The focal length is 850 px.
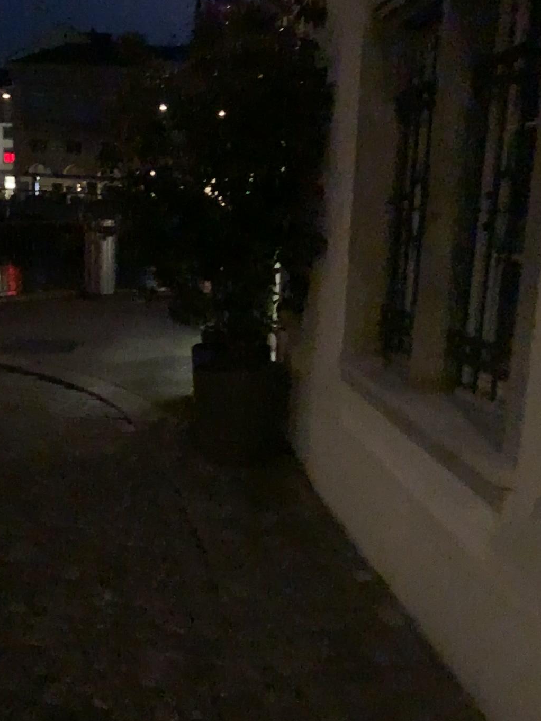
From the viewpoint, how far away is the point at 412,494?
2.87 meters

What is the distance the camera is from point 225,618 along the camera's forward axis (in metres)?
2.87

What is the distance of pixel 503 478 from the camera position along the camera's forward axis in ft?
7.29

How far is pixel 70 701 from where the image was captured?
2282mm

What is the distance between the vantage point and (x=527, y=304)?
7.92 ft

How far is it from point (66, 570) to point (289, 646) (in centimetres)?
97

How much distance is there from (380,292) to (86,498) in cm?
170

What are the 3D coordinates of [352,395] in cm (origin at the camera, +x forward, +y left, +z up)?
(366, -36, -15)

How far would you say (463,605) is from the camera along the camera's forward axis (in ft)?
8.01

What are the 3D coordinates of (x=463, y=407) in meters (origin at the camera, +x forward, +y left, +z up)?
(2.74, -0.62, -0.15)

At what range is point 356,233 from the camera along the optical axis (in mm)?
3997

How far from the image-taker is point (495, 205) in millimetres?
2611

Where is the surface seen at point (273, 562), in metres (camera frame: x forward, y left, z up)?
(3.38, -0.01, -0.82)

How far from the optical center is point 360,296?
3.94 m

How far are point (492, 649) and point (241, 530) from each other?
1.65 meters
